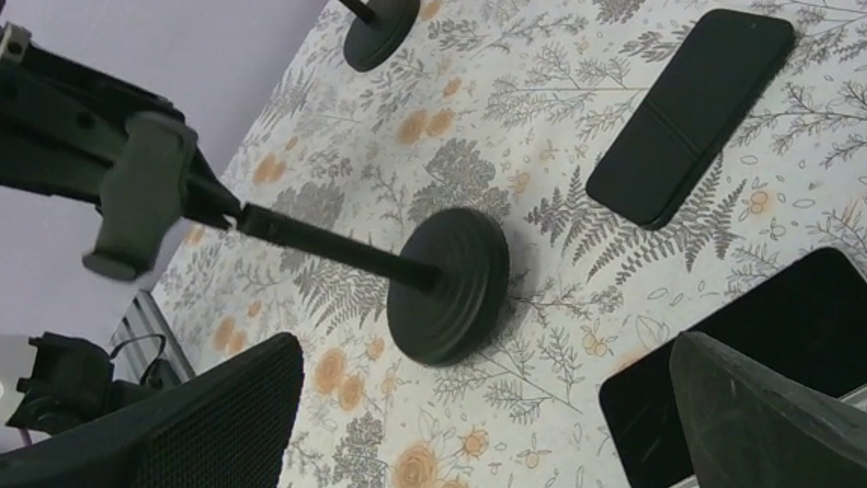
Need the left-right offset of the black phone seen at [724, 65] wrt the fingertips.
Compared with the fingertips, the black phone seen at [724, 65] sits off to the side by 142 millimeters to the right.
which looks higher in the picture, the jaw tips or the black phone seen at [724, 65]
In the picture, the black phone seen at [724, 65] appears higher than the jaw tips.
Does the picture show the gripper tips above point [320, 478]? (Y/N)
Y.
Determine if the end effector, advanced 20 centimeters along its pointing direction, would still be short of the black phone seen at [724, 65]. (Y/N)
Y
